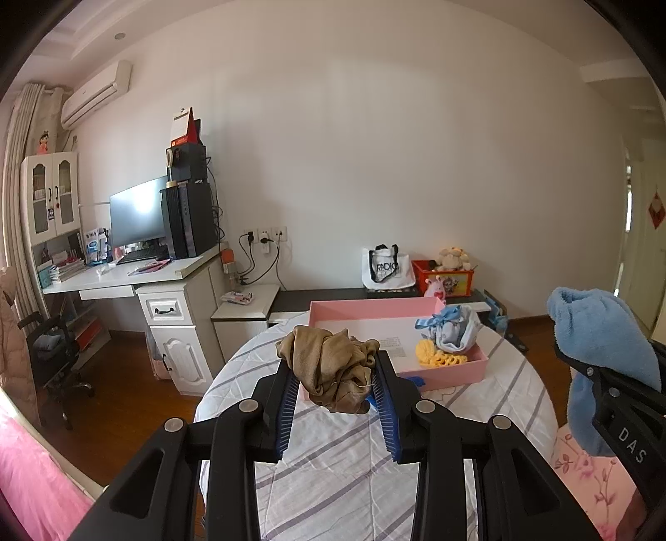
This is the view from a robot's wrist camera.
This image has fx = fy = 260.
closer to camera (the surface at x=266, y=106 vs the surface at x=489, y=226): The surface at x=266, y=106
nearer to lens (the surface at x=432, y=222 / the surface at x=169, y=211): The surface at x=169, y=211
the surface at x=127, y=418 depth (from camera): 1.09 metres
